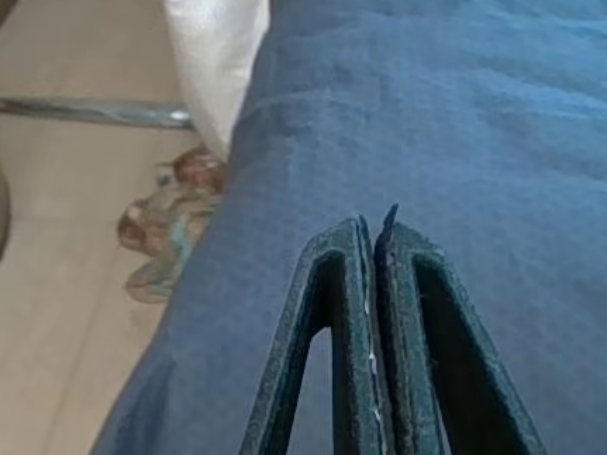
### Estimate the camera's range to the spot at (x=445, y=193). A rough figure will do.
approx. 39 cm

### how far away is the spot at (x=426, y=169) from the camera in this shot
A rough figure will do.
approx. 40 cm

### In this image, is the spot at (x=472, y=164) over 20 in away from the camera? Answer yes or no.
no

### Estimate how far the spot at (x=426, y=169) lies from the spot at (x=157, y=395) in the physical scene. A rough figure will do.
approx. 15 cm

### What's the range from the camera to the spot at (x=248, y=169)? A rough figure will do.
approx. 45 cm

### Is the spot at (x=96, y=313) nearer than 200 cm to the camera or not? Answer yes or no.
yes

